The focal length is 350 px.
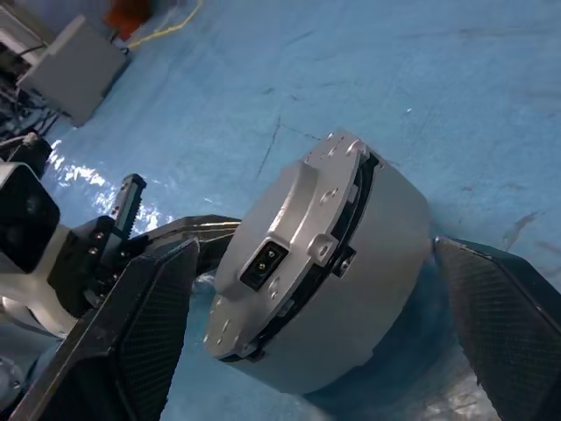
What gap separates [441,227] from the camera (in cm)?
14.9

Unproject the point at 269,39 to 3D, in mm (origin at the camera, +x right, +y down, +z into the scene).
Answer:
(-8, -178, 357)

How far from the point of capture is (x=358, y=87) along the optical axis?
232 millimetres

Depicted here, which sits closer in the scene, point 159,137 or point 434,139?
point 434,139

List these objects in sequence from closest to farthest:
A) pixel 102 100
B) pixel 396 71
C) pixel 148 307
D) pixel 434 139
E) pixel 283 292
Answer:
pixel 148 307 < pixel 283 292 < pixel 434 139 < pixel 396 71 < pixel 102 100

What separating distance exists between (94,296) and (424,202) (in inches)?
6.25

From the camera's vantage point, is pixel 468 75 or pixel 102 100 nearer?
pixel 468 75

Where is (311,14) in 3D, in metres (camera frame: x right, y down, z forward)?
(0.034, -0.191, 0.332)

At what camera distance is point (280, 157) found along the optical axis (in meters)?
0.241

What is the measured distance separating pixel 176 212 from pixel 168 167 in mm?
77

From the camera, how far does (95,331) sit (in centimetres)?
6.2

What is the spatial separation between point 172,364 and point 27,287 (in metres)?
0.142

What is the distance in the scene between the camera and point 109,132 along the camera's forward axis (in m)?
0.523

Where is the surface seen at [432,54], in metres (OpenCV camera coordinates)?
(0.094, -0.095, 0.207)

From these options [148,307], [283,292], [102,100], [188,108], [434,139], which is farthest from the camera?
[102,100]

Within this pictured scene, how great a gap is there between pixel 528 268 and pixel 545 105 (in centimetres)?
11.6

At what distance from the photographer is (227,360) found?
0.358 feet

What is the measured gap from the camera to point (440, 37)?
211 millimetres

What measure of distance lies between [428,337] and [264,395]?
77 millimetres

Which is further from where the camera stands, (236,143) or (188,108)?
(188,108)

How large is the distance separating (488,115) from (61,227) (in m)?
0.223

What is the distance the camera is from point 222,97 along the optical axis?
0.353 metres

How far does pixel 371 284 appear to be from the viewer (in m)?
0.095
